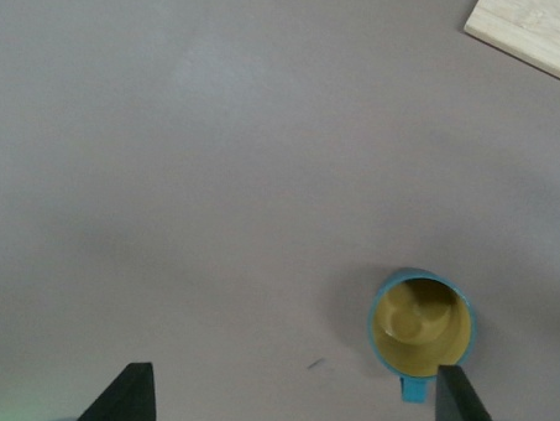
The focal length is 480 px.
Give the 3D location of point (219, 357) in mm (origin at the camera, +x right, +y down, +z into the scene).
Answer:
(-61, 149, 495)

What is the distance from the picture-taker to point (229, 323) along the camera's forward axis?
1.621ft

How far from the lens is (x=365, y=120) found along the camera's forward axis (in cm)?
47.5

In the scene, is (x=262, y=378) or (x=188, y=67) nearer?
(x=262, y=378)

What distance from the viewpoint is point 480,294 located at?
44.3 cm

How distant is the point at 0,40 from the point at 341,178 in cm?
41.8

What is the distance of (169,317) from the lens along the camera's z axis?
1.667ft

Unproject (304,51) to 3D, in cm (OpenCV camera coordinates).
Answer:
(2.6, -16.3, 49.2)

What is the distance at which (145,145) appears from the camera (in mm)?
524

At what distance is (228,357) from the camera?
49.3 centimetres

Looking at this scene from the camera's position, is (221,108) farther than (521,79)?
Yes

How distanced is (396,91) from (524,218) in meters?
0.176

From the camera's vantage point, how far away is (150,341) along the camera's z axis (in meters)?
0.511

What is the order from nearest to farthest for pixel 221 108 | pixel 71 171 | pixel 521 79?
pixel 521 79 → pixel 221 108 → pixel 71 171

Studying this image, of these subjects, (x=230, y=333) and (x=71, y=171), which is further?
(x=71, y=171)

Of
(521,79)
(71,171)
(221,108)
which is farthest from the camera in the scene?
(71,171)

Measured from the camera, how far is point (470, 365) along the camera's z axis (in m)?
0.442

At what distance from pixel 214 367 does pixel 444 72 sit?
376 mm

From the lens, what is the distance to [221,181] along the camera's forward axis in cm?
50.4

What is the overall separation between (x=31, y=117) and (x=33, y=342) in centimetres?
24.6

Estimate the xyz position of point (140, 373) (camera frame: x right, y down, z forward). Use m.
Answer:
(-0.041, 0.048, 0.146)

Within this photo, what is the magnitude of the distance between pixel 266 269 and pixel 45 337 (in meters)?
0.255

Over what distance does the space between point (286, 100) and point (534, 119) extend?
0.806ft
